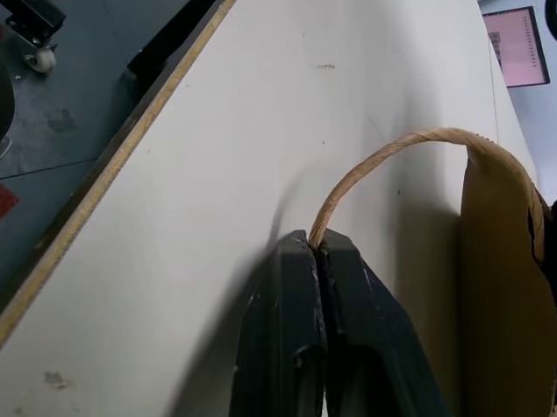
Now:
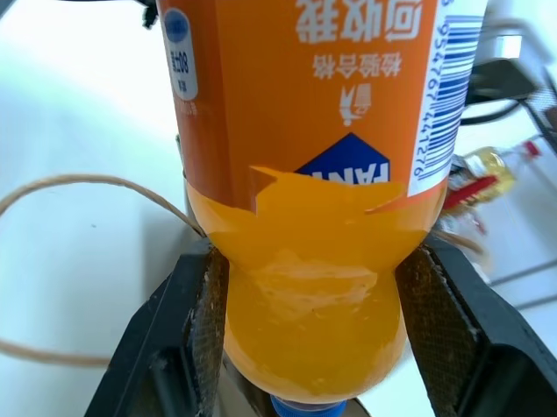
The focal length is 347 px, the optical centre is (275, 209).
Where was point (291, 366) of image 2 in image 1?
out of view
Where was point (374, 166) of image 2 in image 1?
out of view
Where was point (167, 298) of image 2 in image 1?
on the gripper
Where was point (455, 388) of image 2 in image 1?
on the gripper
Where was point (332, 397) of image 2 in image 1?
out of view
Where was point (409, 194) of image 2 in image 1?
out of view
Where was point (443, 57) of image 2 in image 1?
out of view
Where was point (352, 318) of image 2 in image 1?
out of view
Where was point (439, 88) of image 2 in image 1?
out of view
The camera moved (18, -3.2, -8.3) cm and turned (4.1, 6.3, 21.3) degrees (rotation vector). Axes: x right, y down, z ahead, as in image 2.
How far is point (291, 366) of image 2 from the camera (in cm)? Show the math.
Same point in image 1: out of view, so can't triangulate
Depth by eye ≈ 9.2 cm
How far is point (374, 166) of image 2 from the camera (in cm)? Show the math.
Same point in image 1: out of view, so can't triangulate
Depth by eye ≈ 5.7 cm
